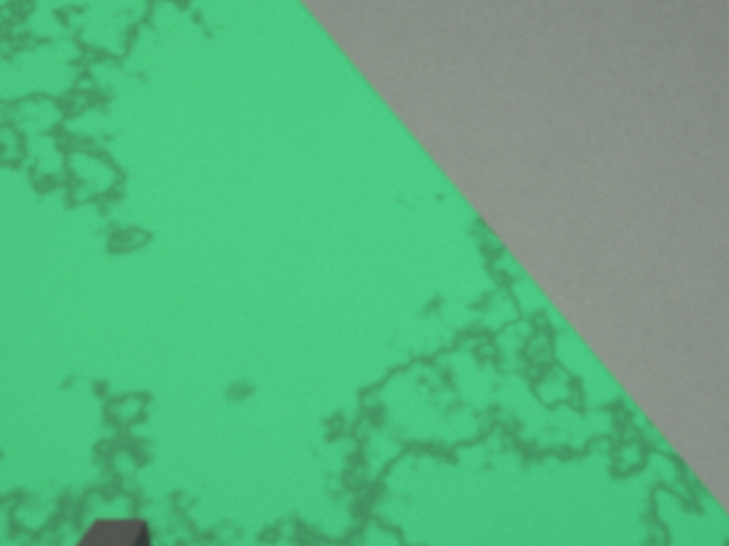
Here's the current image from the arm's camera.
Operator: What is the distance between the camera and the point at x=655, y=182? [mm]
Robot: 1178 mm
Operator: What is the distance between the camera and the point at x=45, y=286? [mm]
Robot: 185 mm
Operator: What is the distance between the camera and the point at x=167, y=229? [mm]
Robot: 194 mm
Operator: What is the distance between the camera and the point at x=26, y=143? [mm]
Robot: 201 mm
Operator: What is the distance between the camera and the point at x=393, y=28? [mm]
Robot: 1271 mm
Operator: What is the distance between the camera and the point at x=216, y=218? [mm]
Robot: 196 mm
